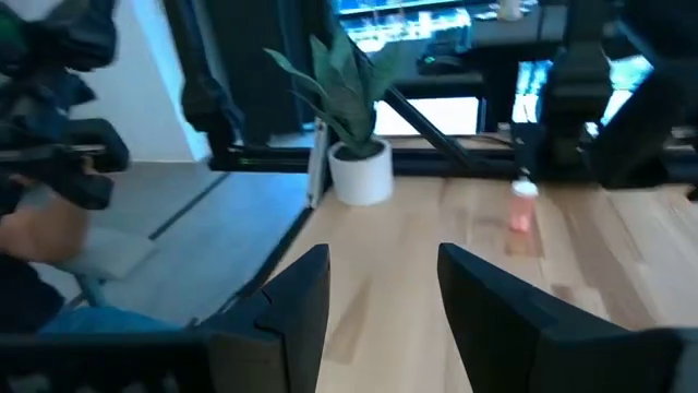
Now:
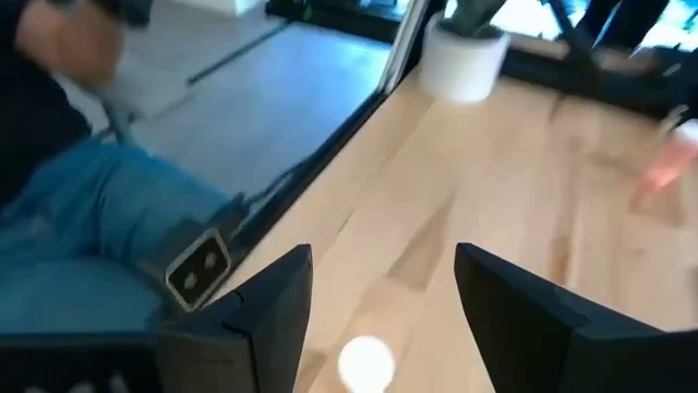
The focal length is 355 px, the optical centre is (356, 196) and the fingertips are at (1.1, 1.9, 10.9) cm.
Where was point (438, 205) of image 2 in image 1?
[357, 291]
